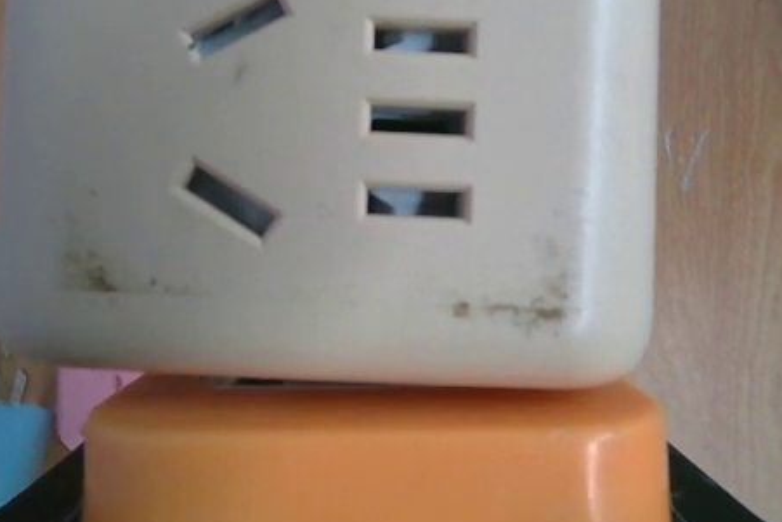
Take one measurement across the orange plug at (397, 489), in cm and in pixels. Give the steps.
True size: about 5.0 cm
Endpoints: (85, 489), (668, 489)
Apparent size = 668 - 85 = 583 px
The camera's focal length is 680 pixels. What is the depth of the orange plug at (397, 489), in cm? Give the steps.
Distance from the camera = focal length * true size / apparent size = 680 * 5.0 / 583 = 5.8 cm
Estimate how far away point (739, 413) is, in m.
0.33
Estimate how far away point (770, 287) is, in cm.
35.5
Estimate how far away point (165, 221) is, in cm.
5.2
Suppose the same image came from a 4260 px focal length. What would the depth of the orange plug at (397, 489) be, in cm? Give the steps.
Distance from the camera = focal length * true size / apparent size = 4260 * 5.0 / 583 = 36.5 cm
